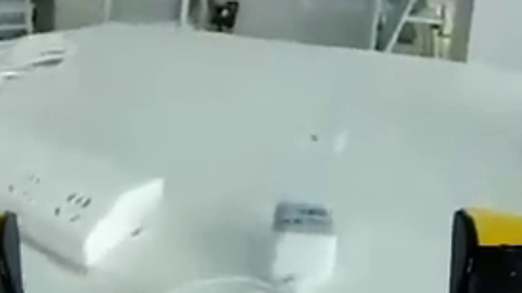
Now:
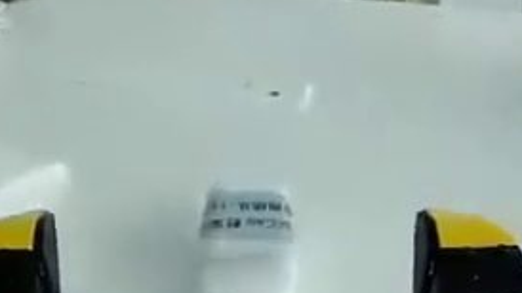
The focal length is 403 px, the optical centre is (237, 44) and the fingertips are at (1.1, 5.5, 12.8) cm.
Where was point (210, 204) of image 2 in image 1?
[279, 210]
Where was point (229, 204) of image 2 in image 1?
[293, 210]
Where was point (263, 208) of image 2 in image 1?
[315, 213]
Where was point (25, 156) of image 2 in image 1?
[124, 169]
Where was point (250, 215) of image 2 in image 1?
[307, 217]
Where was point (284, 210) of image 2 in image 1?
[328, 216]
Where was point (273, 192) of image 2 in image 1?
[322, 205]
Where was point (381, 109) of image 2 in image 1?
[404, 154]
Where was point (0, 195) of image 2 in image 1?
[120, 200]
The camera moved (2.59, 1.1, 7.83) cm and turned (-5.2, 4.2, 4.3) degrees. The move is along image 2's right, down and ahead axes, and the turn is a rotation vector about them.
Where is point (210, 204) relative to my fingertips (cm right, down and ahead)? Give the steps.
Match in image 1: (279, 210)
Lens distortion: too large to triangulate
Estimated depth ≈ 14.4 cm
Right of the camera ≈ -1.0 cm
Down from the camera ≈ 6.1 cm
Offset = (right, down, depth) - fingertips = (-1.0, 6.1, 14.4) - (1.1, 5.5, 12.8) = (-2.1, 0.6, 1.6) cm
If I closed now, would that point be between the fingertips? no
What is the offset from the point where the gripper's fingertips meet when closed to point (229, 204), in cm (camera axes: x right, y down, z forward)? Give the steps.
Match in image 1: (293, 210)
Lens distortion: too large to triangulate
Estimated depth ≈ 14.3 cm
Right of the camera ≈ -0.3 cm
Down from the camera ≈ 6.0 cm
Offset = (right, down, depth) - fingertips = (-0.3, 6.0, 14.3) - (1.1, 5.5, 12.8) = (-1.4, 0.5, 1.5) cm
If I closed now, would that point be between the fingertips? no
